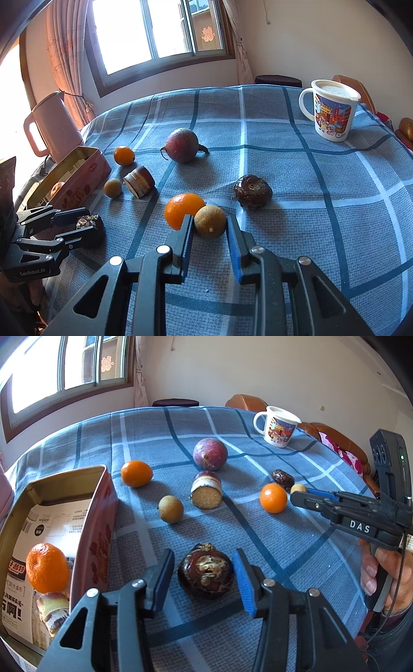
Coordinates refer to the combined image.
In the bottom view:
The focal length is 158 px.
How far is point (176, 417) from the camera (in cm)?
32.1
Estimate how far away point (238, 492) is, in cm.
21.1
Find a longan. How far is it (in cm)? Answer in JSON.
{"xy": [171, 508], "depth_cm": 15.0}
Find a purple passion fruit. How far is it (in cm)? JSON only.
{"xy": [210, 453], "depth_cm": 20.9}
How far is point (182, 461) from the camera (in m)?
0.250
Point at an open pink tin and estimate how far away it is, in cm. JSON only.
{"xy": [102, 516], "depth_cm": 12.1}
